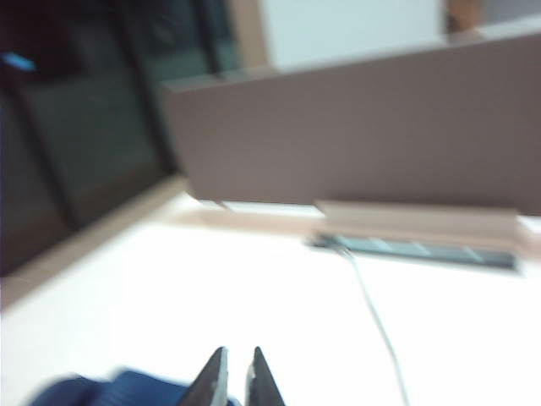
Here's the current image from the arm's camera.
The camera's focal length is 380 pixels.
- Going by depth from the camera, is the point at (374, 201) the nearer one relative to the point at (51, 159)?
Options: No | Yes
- Yes
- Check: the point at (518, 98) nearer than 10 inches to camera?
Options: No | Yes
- No
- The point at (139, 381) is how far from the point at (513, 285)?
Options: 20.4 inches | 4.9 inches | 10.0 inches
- 20.4 inches
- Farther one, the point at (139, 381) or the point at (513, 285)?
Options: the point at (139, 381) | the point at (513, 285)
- the point at (513, 285)
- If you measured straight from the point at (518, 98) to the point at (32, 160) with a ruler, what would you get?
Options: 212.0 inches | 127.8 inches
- 127.8 inches
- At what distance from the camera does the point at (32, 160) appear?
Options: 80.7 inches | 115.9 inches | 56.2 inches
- 115.9 inches
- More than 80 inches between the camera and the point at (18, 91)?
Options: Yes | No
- Yes
